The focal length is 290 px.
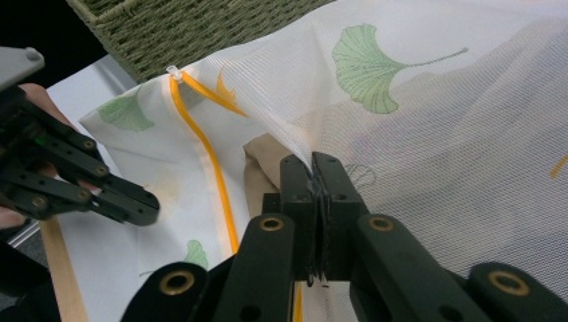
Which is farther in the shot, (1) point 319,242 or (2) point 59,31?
(2) point 59,31

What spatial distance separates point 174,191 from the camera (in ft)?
0.885

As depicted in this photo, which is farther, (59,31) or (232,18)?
(59,31)

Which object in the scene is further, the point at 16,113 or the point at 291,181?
the point at 16,113

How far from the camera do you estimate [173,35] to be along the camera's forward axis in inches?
10.85

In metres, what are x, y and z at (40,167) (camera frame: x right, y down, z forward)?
(-0.168, 0.004, 0.200)

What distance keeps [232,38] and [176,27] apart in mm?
63

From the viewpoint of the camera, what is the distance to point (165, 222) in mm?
254

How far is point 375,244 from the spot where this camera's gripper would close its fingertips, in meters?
0.052

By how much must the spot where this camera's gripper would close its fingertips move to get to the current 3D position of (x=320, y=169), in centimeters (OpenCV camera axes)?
(0.4, -0.4, -1.6)

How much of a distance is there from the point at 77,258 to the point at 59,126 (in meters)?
0.130

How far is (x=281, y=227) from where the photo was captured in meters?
0.070

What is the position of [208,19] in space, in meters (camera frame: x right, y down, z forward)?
(-0.075, -0.140, 0.289)

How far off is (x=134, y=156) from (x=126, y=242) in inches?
3.42

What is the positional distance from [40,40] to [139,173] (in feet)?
1.323

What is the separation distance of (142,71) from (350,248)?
0.273 metres

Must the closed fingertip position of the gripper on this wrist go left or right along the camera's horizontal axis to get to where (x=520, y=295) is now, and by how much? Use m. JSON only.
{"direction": "right", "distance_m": 0.033}

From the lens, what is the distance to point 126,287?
0.230 metres

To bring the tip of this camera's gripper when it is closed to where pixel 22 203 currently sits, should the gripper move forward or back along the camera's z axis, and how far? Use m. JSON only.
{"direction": "forward", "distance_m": 0.058}

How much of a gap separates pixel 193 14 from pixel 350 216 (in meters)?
0.273

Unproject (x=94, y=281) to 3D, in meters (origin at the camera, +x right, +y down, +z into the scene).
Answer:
(-0.157, 0.100, 0.240)

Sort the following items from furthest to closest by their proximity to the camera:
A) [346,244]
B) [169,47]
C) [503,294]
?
[169,47] > [346,244] > [503,294]

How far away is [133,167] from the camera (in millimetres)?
298

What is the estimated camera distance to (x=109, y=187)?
7.97 inches

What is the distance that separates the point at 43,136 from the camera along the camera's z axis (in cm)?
18.9

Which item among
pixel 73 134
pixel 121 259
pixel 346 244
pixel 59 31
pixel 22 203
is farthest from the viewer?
pixel 59 31

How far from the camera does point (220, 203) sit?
250 millimetres
